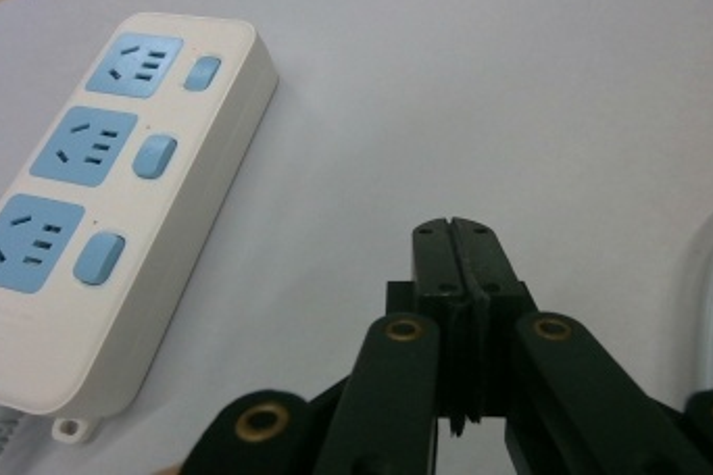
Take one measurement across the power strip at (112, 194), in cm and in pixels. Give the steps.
Actual span ≈ 16.3 cm
Endpoints: (13, 406), (195, 18)
Span in the image = sqrt((195 - 13)^2 + (406 - 18)^2) = 429 px
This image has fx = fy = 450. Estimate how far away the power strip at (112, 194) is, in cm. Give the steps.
Depth = focal length * actual span / span in the image = 450 * 16.3 / 429 = 17.1 cm
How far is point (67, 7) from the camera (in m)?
0.264
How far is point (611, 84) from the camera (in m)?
0.201
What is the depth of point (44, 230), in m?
0.163
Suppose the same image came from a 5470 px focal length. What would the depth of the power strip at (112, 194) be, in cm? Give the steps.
Depth = focal length * actual span / span in the image = 5470 * 16.3 / 429 = 207.8 cm
